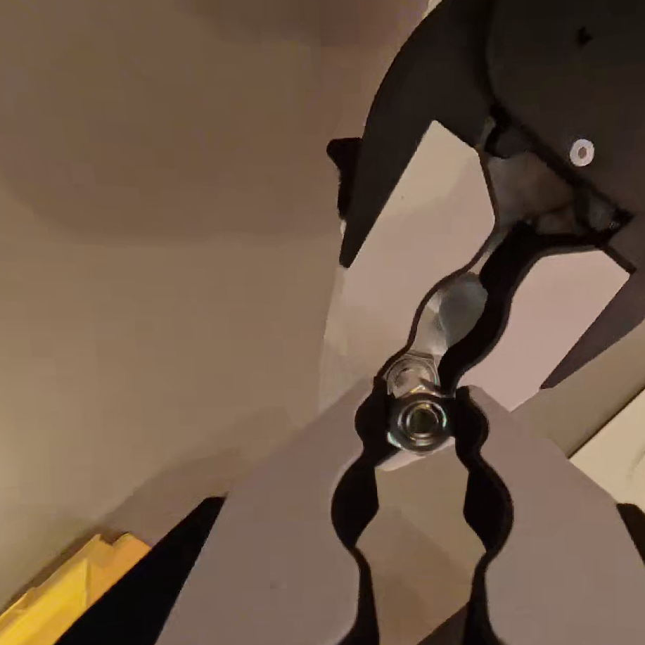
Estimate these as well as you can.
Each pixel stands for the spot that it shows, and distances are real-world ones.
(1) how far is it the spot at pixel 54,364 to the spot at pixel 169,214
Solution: 0.115 meters.
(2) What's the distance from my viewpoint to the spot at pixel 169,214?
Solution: 0.352 meters.
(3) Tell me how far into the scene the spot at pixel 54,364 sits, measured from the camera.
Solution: 0.372 meters.
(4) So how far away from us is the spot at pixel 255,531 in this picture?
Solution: 0.085 meters.
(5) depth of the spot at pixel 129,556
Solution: 0.382 meters.
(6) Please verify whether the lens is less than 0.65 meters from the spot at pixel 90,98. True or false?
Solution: True.
